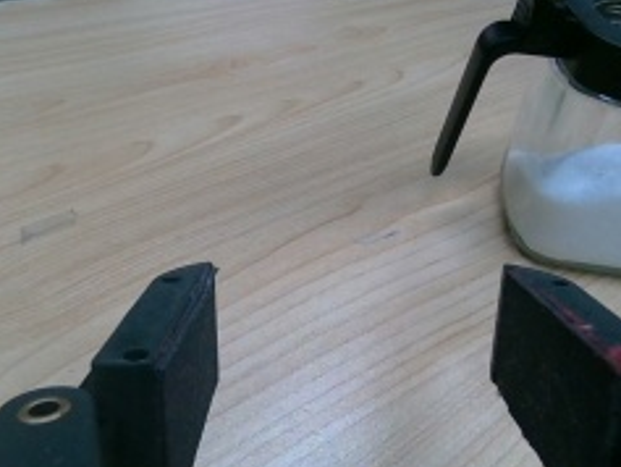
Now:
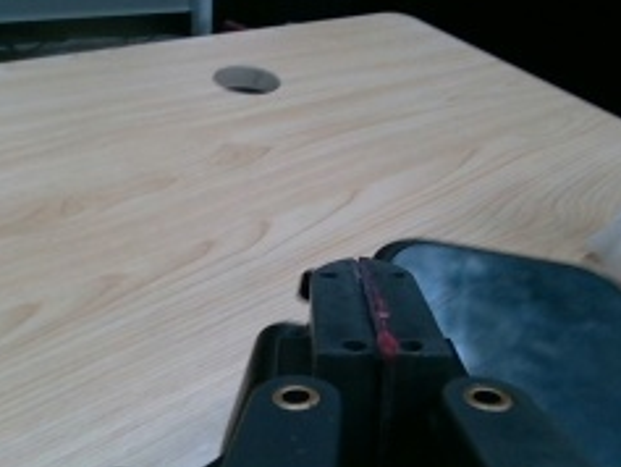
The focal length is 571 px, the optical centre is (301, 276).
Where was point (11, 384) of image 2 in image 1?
[242, 156]
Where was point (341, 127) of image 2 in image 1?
[440, 14]
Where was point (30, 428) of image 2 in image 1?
[267, 178]
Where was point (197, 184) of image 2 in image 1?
[335, 49]
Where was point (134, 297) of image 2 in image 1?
[314, 111]
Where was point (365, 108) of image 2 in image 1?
[456, 2]
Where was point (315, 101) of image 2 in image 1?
out of view
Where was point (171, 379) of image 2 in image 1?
[362, 153]
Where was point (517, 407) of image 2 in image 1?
on the gripper
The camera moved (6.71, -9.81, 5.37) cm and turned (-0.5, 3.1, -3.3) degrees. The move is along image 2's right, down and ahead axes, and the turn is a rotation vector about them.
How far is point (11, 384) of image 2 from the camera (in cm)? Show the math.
Same point in image 1: (242, 156)
Lens distortion: small
Without the rotation = (242, 156) rotated by (0.5, -3.1, 3.3) degrees = (218, 146)
Parallax in y = 146 - 384 = -238 px
Pixels from centre = 146 - 276 = -130 px
Depth = (focal length * move down - pixels from centre * move ahead) / parallax = (571 * (-9.81) - (-130) * 5.37) / (-238) = (-5601.51 - (-698.1)) / (-238) = -4903.41 / (-238) = 20.6 cm
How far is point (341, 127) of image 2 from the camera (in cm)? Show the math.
Same point in image 1: (440, 14)
Lens distortion: small
Without the rotation = (440, 14) rotated by (0.5, -3.1, 3.3) degrees = (423, 19)
Parallax in y = 19 - 127 = -108 px
Pixels from centre = 19 - 276 = -257 px
Depth = (focal length * move down - pixels from centre * move ahead) / parallax = (571 * (-9.81) - (-257) * 5.37) / (-108) = (-5601.51 - (-1380.09)) / (-108) = -4221.42 / (-108) = 39.1 cm
